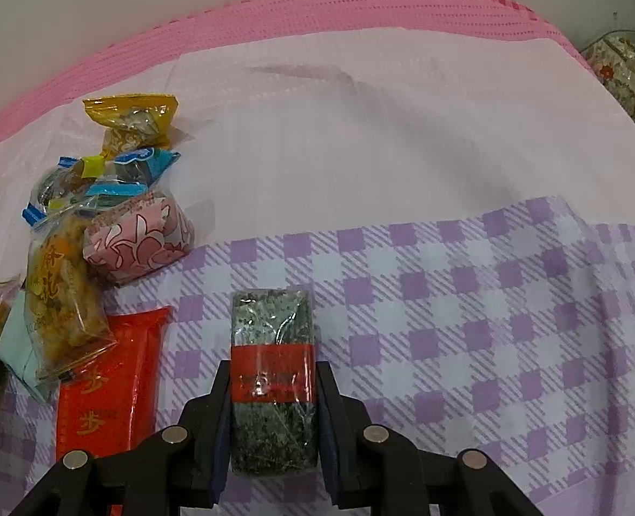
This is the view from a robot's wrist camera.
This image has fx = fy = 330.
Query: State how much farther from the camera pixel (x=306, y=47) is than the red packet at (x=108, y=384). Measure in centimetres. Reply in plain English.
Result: Pixel (x=306, y=47) sits 14.4 centimeters further back.
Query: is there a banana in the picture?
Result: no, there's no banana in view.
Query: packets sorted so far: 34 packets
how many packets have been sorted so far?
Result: 34 packets have been sorted so far.
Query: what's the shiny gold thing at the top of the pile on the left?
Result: a small wrapped snack packet
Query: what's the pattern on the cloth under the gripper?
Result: purple and white checks
